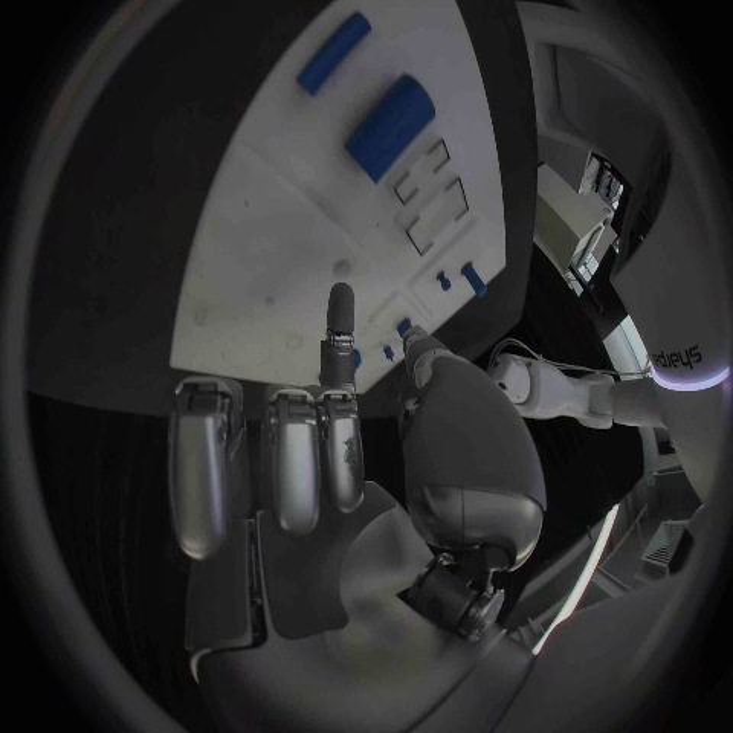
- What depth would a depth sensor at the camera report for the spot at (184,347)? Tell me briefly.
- The camera is 17.9 cm from the spot at (184,347).
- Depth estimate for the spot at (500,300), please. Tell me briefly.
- Maybe 42.1 cm.
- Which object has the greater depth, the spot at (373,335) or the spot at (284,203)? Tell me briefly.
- The spot at (373,335) is the farther one.
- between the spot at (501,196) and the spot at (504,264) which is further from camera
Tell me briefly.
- The spot at (504,264), it's more distant.
